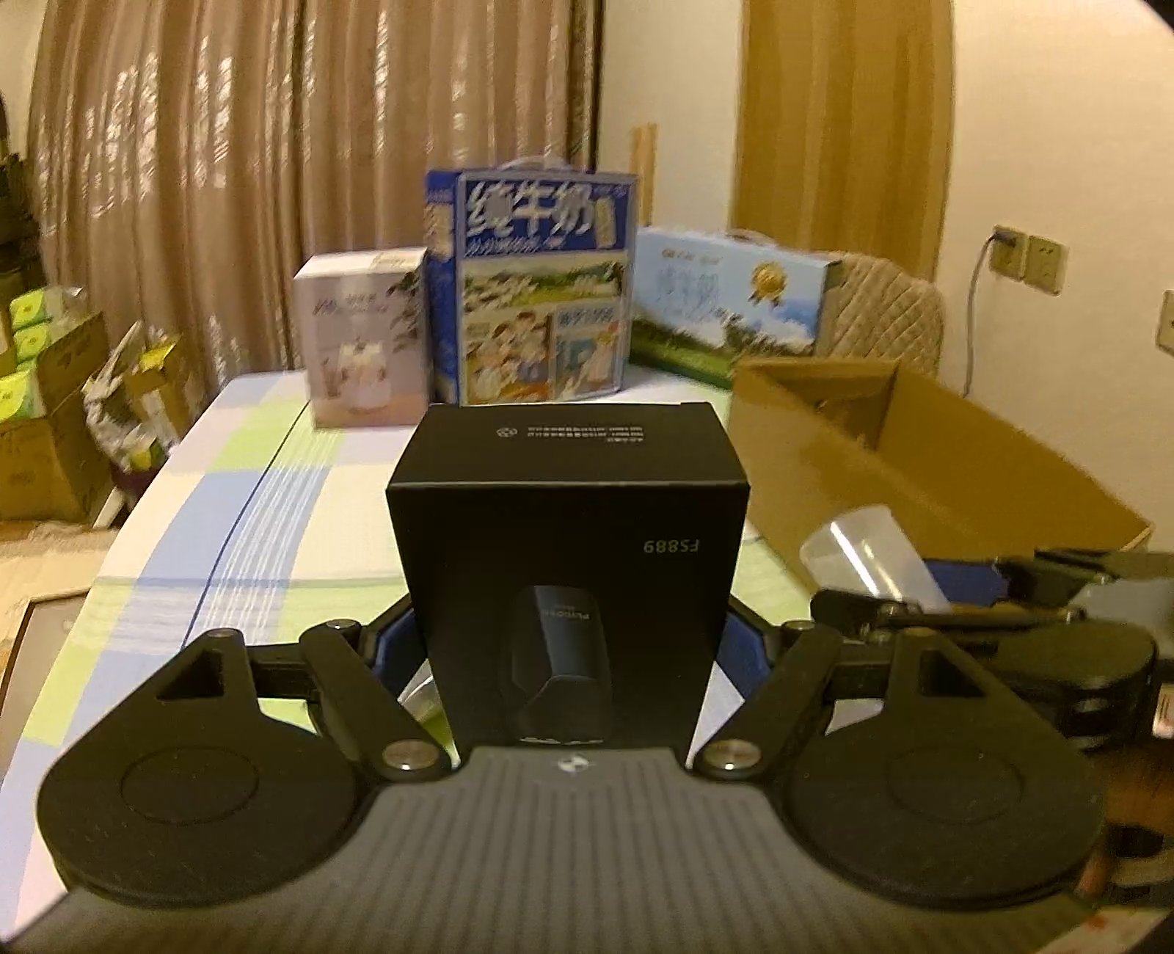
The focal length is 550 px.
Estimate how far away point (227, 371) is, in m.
1.445
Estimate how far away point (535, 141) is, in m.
1.345
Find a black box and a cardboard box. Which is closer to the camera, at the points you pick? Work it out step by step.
Black box: pixel (569, 541), depth ≈ 9.7 cm
Cardboard box: pixel (829, 439), depth ≈ 34.2 cm
Comparison: 9.7 < 34.2
Closer: black box
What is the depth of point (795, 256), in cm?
61.6
